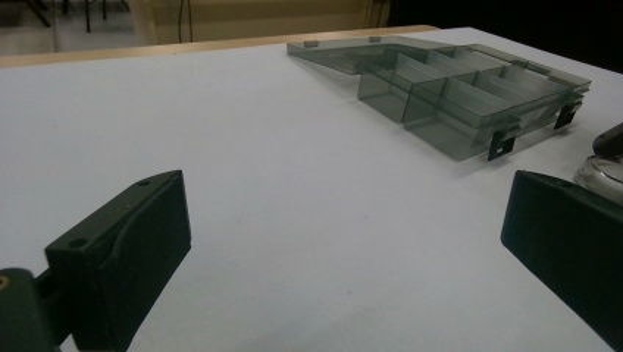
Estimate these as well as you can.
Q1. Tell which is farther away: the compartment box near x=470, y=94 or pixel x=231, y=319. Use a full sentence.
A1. Between the compartment box near x=470, y=94 and pixel x=231, y=319, the more distant from the lens is the compartment box near x=470, y=94.

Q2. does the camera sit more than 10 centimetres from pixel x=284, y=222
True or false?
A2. true

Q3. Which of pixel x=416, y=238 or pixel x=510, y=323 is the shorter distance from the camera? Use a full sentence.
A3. Of pixel x=416, y=238 and pixel x=510, y=323, nearest the camera position is pixel x=510, y=323.

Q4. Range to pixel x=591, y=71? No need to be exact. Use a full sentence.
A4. Relative to the camera, pixel x=591, y=71 sits at a depth of 49 centimetres.

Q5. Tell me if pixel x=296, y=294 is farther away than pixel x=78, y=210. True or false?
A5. false

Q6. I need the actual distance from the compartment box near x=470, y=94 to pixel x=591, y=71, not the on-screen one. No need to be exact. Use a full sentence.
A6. From the compartment box near x=470, y=94 to pixel x=591, y=71 it is 38 centimetres.

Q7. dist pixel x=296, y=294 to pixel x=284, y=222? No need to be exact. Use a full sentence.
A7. The segment joining pixel x=296, y=294 and pixel x=284, y=222 has a length of 5 centimetres.

